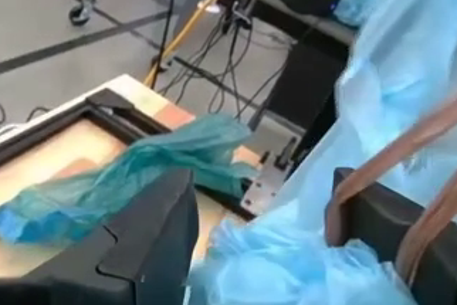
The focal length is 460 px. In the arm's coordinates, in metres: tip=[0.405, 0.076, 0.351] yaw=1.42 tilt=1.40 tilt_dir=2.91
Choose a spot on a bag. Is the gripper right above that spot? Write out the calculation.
Bag: pixel (51, 214)
Spot straight below the gripper: below the picture
Error right in the picture ≈ -0.071 m
Error up in the picture ≈ 0.265 m
Picture right, in the arm's axes = (cos(yaw), sin(yaw)) = (cos(1.42), sin(1.42)) = (0.150, 0.989)
Picture up, in the arm's axes = (-sin(yaw), cos(yaw)) = (-0.989, 0.150)
Move = error right × picture right + error up × picture up = -0.071 × (0.150, 0.989) + 0.265 × (-0.989, 0.150) = (-0.273, -0.030) m
Target = tip + move = (0.405, 0.076) + (-0.273, -0.030) = (0.132, 0.046) m
Distance to move = √((-0.273)² + (-0.030)²) = 0.275 m
Lined up (within 0.02 m)? 0.275 ≥ 0.02, so no
